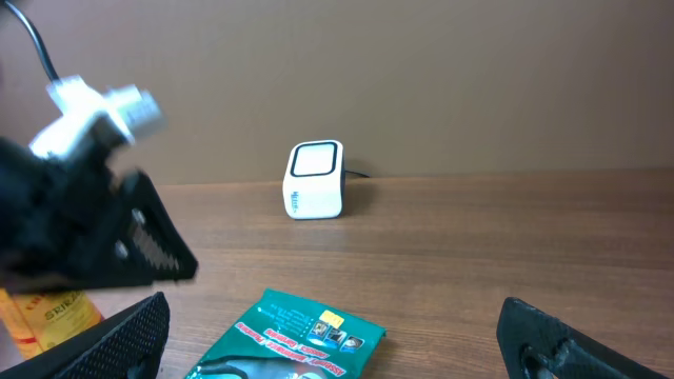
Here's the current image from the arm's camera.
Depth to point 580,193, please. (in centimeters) about 49 cm
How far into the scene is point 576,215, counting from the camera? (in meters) about 0.44 m
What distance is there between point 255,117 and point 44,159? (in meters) about 0.49 m
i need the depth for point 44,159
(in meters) about 0.17 m
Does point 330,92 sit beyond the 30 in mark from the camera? no
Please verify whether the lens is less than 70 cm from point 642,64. yes
